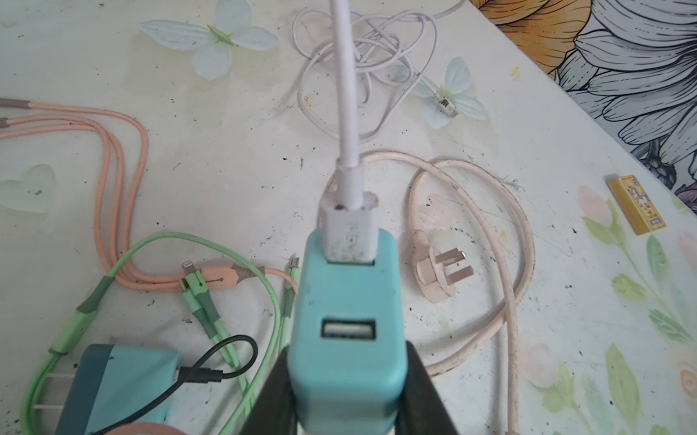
Is pixel (x=57, y=135) nearer the camera than pixel (x=575, y=96), or is it the reverse?
Answer:
pixel (x=57, y=135)
Of pixel (x=107, y=226) and pixel (x=159, y=432), which is a longer way from the camera?
Answer:
pixel (x=107, y=226)
At what distance from the camera does pixel (x=119, y=114) appear? Report lengths in m. No need to be exact. Number only.
Answer:
0.24
Need depth of pixel (x=179, y=203) from the camera. Report lengths in m. No need to be exact. Number only.
Answer:
0.24
i need the depth for pixel (x=111, y=247)
Report lengths in m. No need to be exact. Number only.
Answer:
0.21
